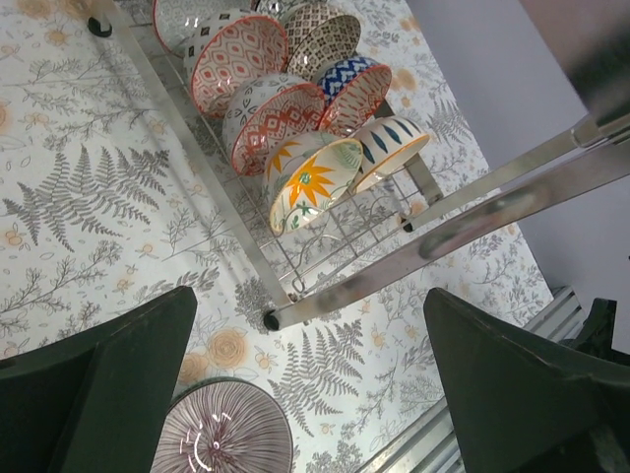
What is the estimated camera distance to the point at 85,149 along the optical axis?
379 millimetres

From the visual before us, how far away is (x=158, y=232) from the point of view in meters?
0.391

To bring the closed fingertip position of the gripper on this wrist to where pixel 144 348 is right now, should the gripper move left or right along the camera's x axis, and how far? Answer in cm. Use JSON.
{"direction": "left", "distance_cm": 4.3}

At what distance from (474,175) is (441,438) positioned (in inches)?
17.93

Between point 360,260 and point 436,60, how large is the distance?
54.2 cm

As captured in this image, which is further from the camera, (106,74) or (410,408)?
(410,408)

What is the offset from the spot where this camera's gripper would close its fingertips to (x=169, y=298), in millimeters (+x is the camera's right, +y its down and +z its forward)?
(-44, 0, -26)

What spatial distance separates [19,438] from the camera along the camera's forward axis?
0.062 metres

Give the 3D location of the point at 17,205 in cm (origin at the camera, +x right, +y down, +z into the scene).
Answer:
(-26.7, -3.3, 33.6)

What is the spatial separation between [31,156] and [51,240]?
8.5 cm

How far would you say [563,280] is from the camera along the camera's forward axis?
0.765 m

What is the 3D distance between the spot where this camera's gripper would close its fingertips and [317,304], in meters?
0.191

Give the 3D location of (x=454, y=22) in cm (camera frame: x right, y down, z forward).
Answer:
(27.7, -44.3, 76.3)

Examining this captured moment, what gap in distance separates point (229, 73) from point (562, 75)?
0.581 metres

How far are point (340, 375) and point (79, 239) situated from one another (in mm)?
307

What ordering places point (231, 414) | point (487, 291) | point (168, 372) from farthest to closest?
point (487, 291)
point (231, 414)
point (168, 372)

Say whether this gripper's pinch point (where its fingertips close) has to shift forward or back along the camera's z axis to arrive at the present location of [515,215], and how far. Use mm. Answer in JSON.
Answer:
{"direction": "forward", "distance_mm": 86}

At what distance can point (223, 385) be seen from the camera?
31.5cm

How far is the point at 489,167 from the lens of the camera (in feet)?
2.640

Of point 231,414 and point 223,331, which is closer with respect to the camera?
point 231,414

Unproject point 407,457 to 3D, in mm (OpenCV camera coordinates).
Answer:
(108, 258, 454)

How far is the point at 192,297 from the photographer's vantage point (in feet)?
0.480

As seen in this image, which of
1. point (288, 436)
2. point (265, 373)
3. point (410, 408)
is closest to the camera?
point (288, 436)

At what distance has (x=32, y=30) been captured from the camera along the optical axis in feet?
1.272

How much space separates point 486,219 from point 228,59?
1.098ft

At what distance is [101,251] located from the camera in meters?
0.359

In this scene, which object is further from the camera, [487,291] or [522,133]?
[522,133]
